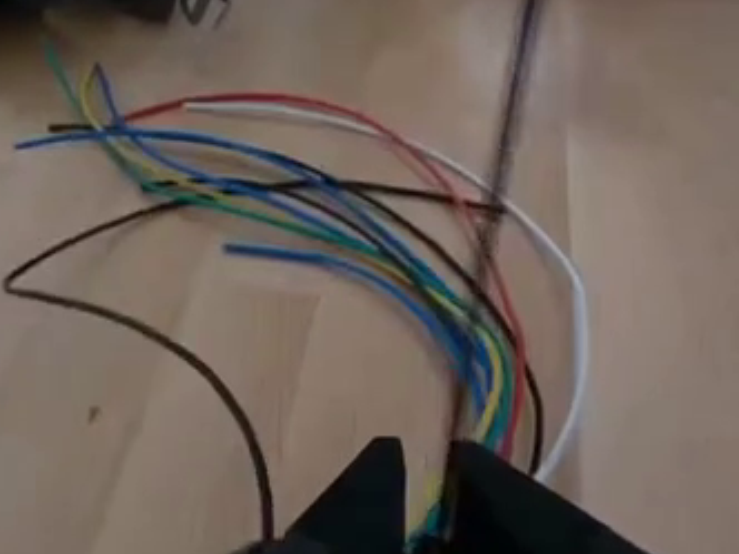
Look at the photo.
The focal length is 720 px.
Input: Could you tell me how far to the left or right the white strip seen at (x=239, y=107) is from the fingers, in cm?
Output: Left by 6.5 cm
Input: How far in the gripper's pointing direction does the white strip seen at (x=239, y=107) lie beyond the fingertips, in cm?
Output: Approx. 23.6 cm
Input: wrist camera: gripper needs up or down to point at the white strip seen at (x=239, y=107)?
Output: Up
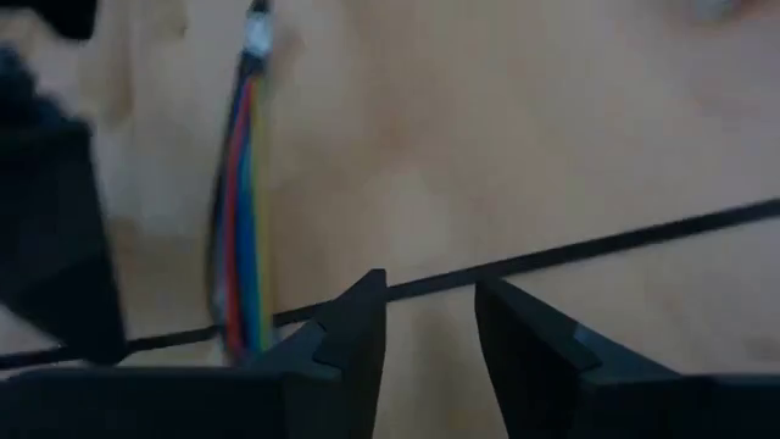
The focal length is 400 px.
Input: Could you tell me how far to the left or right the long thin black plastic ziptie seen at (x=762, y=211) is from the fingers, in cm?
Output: Right by 9.1 cm
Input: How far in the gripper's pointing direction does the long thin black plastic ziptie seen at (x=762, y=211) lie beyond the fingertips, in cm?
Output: Approx. 0.6 cm
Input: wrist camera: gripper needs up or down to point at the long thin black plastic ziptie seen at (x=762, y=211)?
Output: Up
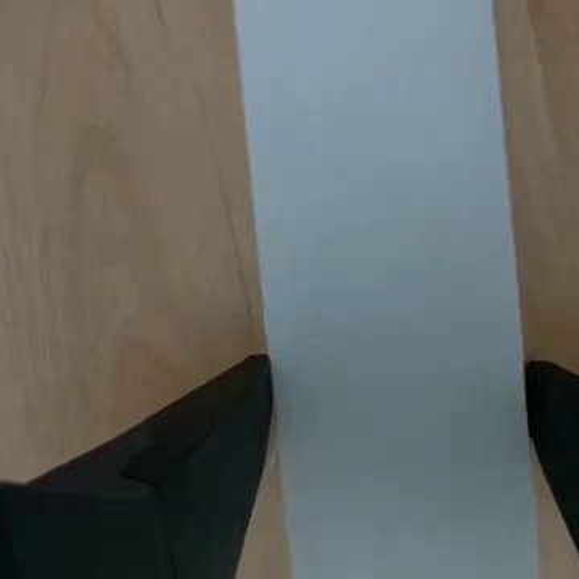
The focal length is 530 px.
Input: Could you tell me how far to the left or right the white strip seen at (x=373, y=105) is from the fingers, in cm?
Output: Left by 0.6 cm
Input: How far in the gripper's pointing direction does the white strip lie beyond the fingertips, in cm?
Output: Approx. 1.4 cm
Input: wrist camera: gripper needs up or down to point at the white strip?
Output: Up
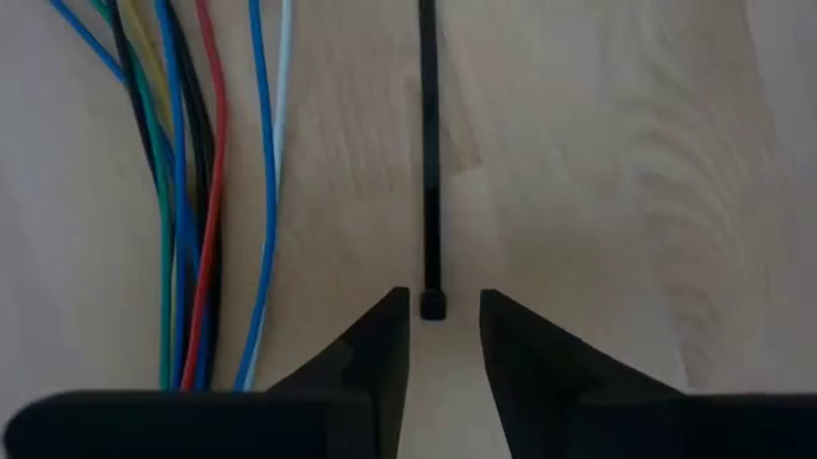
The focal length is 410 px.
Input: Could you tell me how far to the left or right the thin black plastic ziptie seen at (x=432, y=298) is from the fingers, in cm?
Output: Left by 0.4 cm
